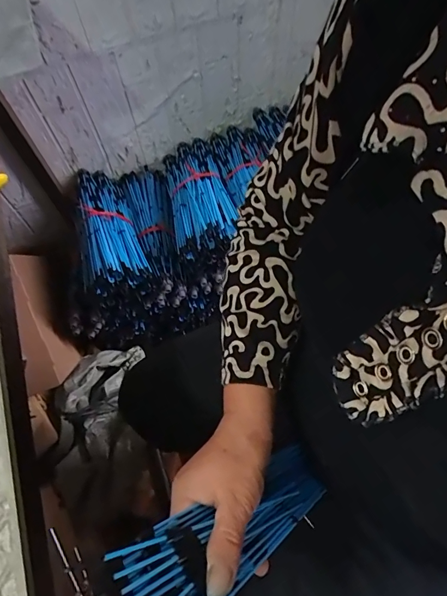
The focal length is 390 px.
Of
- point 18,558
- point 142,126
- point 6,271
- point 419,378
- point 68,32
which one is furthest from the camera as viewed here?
point 142,126

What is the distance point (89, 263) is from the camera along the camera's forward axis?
2.326 ft

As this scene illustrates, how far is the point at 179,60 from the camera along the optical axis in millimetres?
702

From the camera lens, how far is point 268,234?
347 millimetres

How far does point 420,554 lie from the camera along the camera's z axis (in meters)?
0.350

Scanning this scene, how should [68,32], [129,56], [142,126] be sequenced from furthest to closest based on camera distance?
[142,126] → [129,56] → [68,32]

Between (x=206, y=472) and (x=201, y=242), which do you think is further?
(x=201, y=242)

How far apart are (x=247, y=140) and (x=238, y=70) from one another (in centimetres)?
13.2

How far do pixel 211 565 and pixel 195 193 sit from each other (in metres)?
0.633

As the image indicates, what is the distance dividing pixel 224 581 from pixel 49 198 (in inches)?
33.65

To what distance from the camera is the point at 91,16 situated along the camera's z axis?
58.1 centimetres

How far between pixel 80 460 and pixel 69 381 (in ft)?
0.553

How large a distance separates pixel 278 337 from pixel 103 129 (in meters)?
0.632

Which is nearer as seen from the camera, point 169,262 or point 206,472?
point 206,472

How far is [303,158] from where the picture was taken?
0.914ft

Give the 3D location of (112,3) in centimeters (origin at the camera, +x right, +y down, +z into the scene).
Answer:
(-16.5, -43.7, 57.4)

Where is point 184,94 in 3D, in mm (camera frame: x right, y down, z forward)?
(-78, -406, 771)

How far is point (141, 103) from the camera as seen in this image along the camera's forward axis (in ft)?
2.504

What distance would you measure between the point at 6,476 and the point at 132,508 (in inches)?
27.31

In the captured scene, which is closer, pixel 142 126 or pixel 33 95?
pixel 33 95

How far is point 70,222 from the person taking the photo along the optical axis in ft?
3.208

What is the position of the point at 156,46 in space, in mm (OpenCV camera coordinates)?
(-115, -434, 667)

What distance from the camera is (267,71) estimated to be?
0.782 metres
